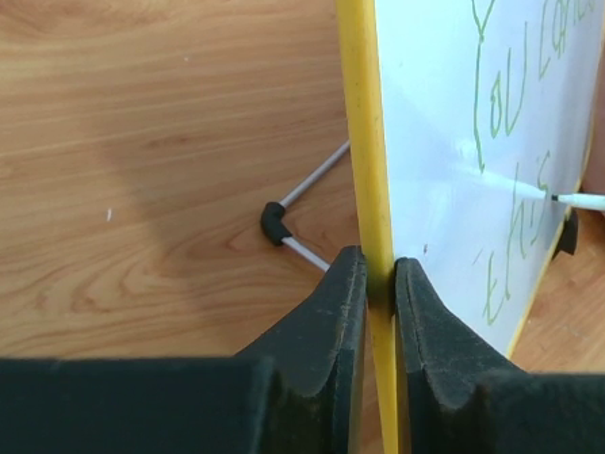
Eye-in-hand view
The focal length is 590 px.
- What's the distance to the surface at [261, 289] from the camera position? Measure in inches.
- Its depth is about 11.6 in.
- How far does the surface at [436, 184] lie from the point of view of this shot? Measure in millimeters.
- The camera is 153 mm from the surface at [436, 184].
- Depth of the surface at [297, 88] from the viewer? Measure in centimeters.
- 38.8 cm or so.
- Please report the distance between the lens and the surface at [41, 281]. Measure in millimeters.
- 255 mm, roughly.
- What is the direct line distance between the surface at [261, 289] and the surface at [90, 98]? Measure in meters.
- Best guess: 0.134 m.
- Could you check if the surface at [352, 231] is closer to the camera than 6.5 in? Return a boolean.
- false
